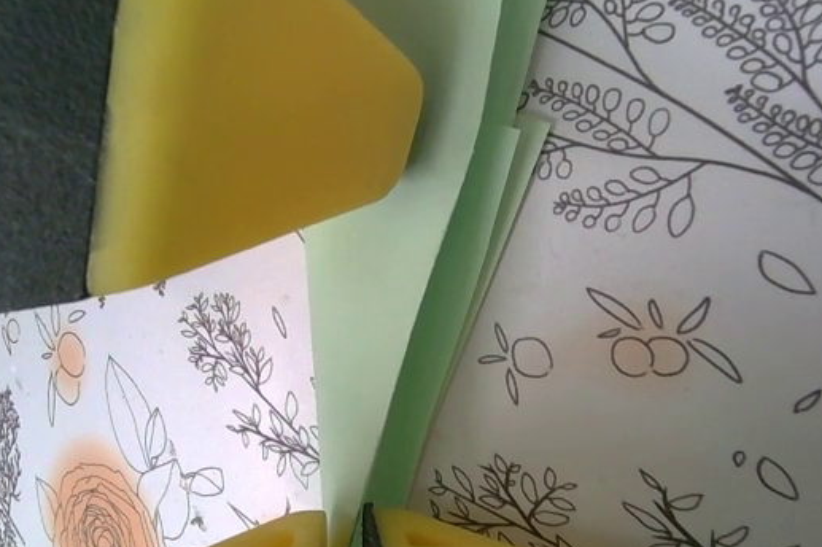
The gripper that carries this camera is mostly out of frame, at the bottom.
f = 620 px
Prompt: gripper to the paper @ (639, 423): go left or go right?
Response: Right

